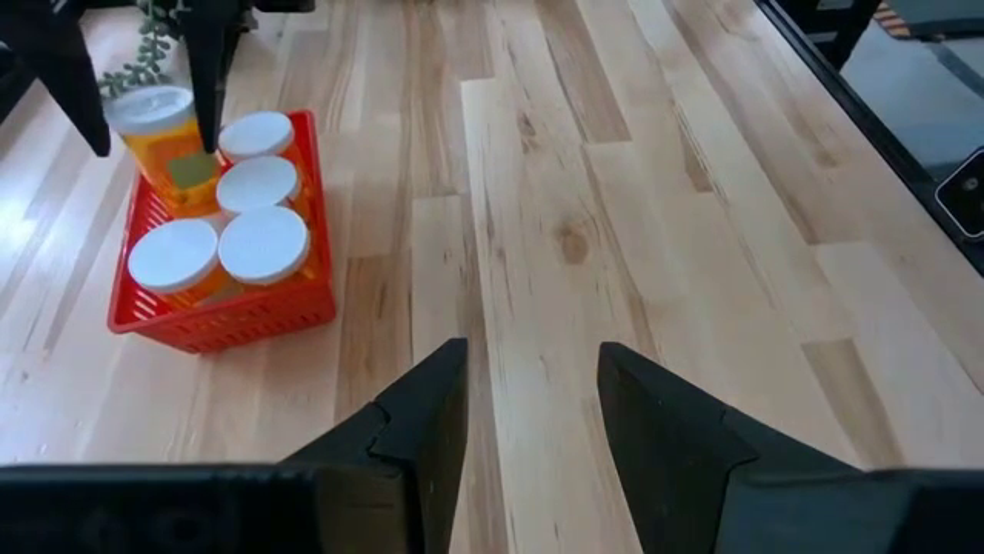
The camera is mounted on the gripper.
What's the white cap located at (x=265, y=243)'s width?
About 4.4 centimetres

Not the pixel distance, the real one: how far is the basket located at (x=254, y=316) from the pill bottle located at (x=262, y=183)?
About 7.6 centimetres

